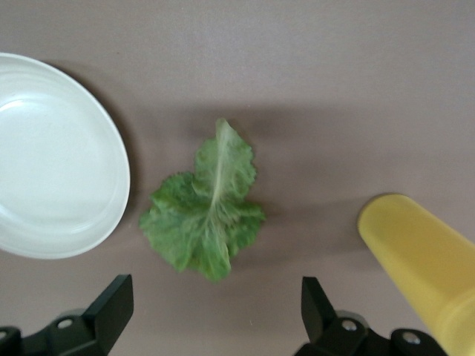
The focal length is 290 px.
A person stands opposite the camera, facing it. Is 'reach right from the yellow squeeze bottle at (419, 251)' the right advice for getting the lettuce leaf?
Yes
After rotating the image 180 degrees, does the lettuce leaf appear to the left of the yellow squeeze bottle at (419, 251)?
No
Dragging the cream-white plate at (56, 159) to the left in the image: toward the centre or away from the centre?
Away from the centre
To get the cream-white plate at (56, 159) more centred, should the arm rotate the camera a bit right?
No
